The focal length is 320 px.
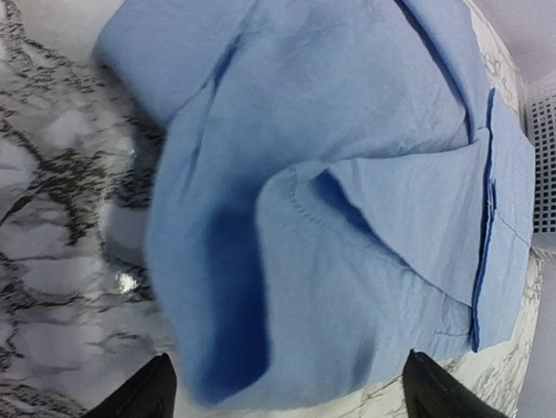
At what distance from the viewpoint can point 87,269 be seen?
0.309ft

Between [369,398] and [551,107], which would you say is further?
[551,107]

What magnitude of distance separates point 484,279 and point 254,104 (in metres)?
0.245

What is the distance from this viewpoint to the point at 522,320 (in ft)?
1.313

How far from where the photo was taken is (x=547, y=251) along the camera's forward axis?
335 millimetres

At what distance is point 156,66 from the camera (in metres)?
0.100

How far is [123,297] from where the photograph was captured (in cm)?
10.1

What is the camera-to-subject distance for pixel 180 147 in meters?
0.104

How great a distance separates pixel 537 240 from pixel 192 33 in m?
0.479

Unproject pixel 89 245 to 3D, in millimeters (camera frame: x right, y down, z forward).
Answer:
(-64, 12, 95)

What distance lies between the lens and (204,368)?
11.1 centimetres

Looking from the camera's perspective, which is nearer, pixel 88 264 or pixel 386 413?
pixel 88 264

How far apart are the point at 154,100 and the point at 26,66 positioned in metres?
0.051

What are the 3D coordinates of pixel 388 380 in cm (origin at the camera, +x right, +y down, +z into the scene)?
(7.2, 11.3, 18.2)

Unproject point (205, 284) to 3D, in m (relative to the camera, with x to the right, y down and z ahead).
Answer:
(-0.026, 0.027, 0.111)

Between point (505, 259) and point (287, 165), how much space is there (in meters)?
0.275

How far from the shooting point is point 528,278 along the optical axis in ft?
1.320

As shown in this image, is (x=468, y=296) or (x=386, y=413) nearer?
(x=386, y=413)

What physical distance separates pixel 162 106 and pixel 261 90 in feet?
0.126

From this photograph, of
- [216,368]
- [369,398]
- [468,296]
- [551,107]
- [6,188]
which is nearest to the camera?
[6,188]

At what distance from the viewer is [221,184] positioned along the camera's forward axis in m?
0.112

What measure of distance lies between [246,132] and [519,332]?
54.8cm

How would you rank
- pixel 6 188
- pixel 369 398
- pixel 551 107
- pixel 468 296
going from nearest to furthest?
1. pixel 6 188
2. pixel 369 398
3. pixel 468 296
4. pixel 551 107
